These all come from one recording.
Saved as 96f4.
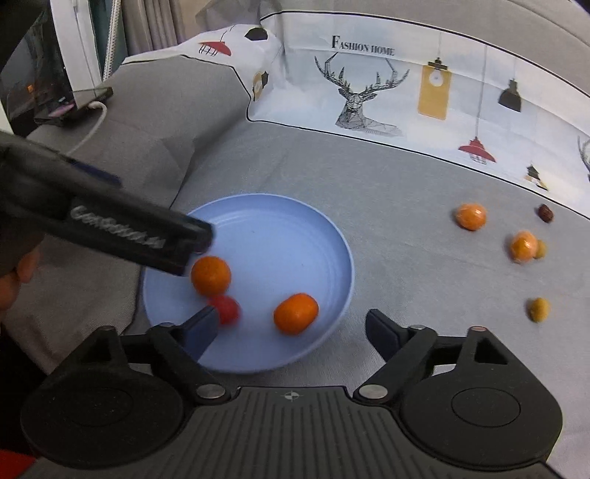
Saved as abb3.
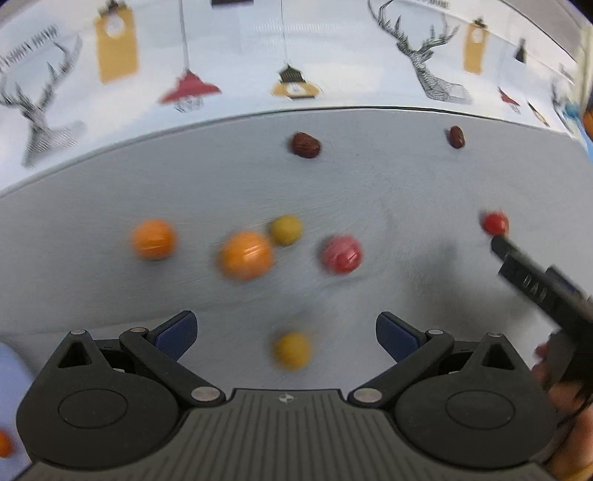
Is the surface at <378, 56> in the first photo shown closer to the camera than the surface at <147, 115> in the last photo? Nope.
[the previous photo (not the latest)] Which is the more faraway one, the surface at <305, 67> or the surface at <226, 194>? The surface at <305, 67>.
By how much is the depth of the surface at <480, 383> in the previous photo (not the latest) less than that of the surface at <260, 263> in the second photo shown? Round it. 6 inches.
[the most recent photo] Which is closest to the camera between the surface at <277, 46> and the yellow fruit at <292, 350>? The yellow fruit at <292, 350>.
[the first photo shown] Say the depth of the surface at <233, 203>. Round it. 12 inches.
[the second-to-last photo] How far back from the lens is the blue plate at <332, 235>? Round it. 11 inches.
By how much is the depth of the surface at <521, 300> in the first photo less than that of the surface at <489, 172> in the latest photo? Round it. 3 inches.
